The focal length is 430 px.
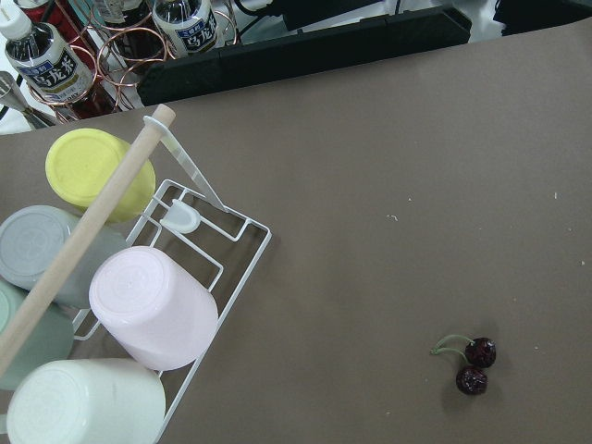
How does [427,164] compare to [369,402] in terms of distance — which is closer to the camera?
[369,402]

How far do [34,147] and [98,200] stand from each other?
28.5 centimetres

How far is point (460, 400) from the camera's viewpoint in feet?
1.243

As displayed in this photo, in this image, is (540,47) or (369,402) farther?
(540,47)

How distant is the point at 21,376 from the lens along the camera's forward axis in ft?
1.003

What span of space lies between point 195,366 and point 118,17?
0.432 meters

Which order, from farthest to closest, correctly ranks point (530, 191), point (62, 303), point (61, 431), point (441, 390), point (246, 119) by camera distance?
point (246, 119)
point (530, 191)
point (441, 390)
point (62, 303)
point (61, 431)

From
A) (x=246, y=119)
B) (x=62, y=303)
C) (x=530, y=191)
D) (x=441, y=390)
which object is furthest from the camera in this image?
(x=246, y=119)

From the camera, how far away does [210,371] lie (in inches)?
15.79

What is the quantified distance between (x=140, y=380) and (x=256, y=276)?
0.155 meters

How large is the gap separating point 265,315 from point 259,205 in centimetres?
11.4

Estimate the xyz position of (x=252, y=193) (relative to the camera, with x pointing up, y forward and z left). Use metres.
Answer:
(0.032, 0.455, 0.046)

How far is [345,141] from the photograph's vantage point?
46.7 cm

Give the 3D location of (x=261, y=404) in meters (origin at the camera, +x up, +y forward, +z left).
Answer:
(-0.163, 0.389, 0.032)

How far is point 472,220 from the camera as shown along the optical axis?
1.410ft

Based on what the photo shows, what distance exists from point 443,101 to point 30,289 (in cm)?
42.8

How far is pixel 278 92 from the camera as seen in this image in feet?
1.619

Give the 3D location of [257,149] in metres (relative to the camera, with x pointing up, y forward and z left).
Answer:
(0.082, 0.471, 0.042)

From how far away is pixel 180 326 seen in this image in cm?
29.0

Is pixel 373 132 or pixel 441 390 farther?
pixel 373 132

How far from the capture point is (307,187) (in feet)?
1.487

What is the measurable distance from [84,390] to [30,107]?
1.468ft

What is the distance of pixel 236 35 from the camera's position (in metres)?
0.523
